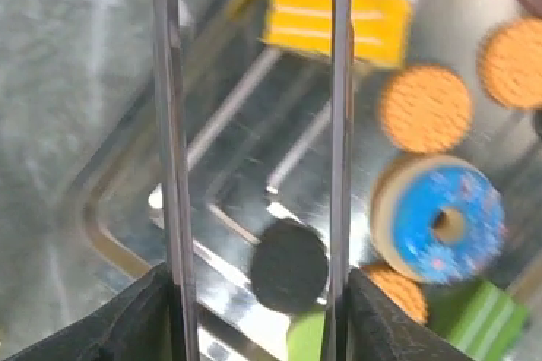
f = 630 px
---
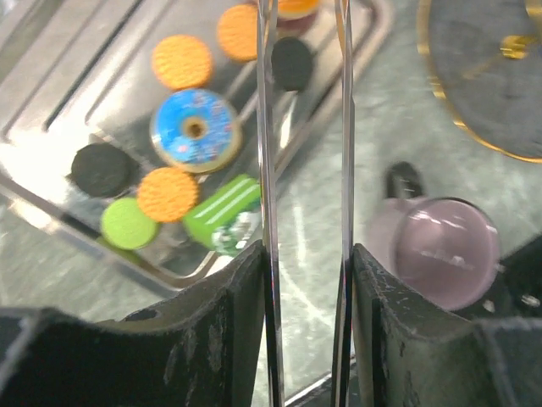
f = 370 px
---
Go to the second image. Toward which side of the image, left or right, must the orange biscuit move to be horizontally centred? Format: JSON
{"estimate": "right"}

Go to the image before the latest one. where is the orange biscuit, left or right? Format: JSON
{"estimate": "right"}

